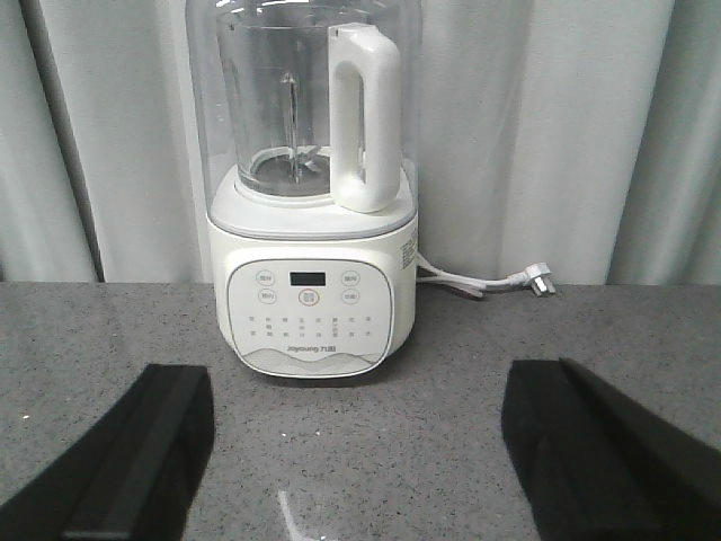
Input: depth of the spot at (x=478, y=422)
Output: From the lens, the spot at (x=478, y=422) is about 0.511 metres away.
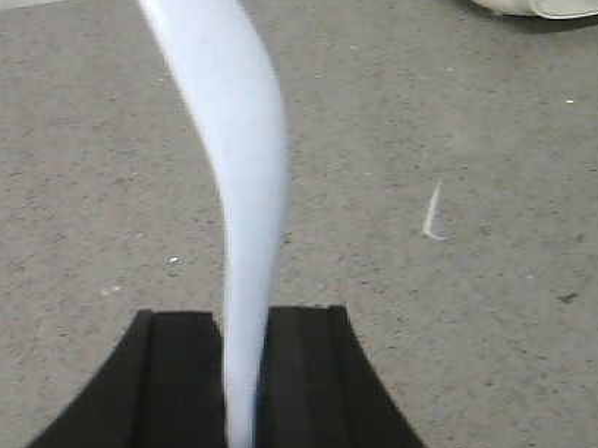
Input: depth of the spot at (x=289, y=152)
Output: From the lens, the spot at (x=289, y=152) is about 0.571 metres away.
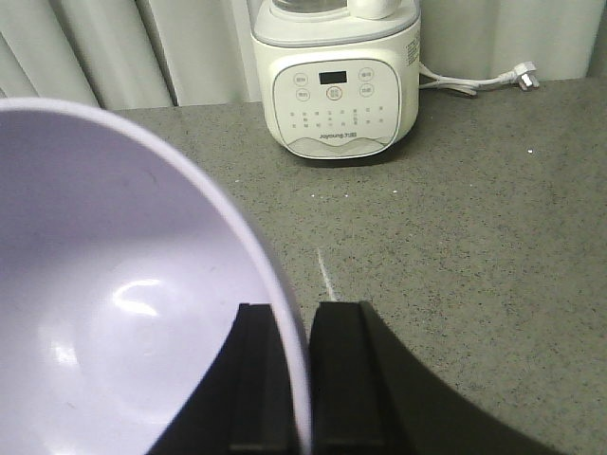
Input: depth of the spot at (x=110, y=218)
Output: From the lens, the spot at (x=110, y=218) is about 0.149 metres away.
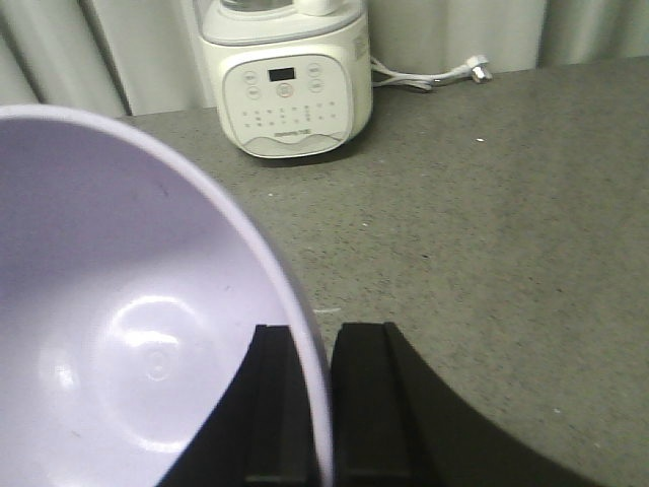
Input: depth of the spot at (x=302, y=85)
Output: From the lens, the spot at (x=302, y=85) is about 0.575 metres away.
